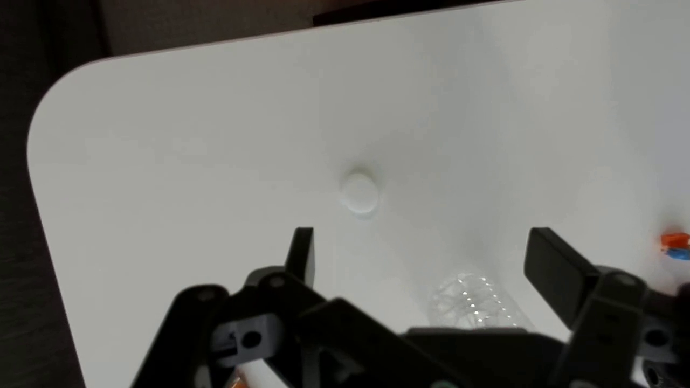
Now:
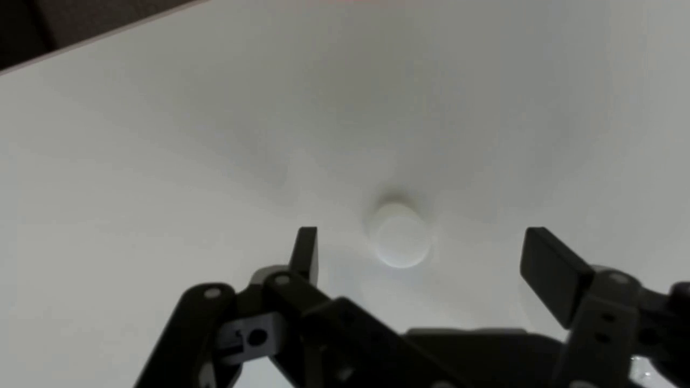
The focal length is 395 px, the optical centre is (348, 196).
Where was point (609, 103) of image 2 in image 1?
[495, 135]
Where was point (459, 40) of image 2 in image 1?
[415, 85]
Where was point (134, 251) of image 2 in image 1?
[201, 177]
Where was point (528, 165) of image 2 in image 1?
[446, 163]
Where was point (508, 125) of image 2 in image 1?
[437, 138]
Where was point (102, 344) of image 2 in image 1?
[166, 234]
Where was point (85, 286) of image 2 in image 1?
[165, 194]
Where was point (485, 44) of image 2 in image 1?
[429, 90]
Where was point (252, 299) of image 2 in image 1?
on the gripper
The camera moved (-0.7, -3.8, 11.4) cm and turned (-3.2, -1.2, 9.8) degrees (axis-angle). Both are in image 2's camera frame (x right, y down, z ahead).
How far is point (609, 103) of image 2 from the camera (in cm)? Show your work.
In image 1: (495, 135)
Lens distortion: small
Without the rotation = (495, 135) rotated by (3.2, 1.2, -9.8) degrees = (492, 86)
Disparity in x = 492 - 609 = -117 px
Pixels from centre = 492 - 348 = 144 px
Depth = (focal length × move right - pixels from centre × move ahead) / disparity = (395 × (-0.7) - 144 × 11.4) / (-117) = (-276.5 - 1641.6) / (-117) = -1918.1 / (-117) = 16.4 cm
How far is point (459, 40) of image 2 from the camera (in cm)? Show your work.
In image 1: (415, 85)
Lens distortion: small
Without the rotation = (415, 85) rotated by (3.2, 1.2, -9.8) degrees = (403, 50)
Disparity in x = 403 - 459 = -56 px
Pixels from centre = 403 - 348 = 55 px
Depth = (focal length × move right - pixels from centre × move ahead) / disparity = (395 × (-0.7) - 55 × 11.4) / (-56) = (-276.5 - 627) / (-56) = -903.5 / (-56) = 16.1 cm
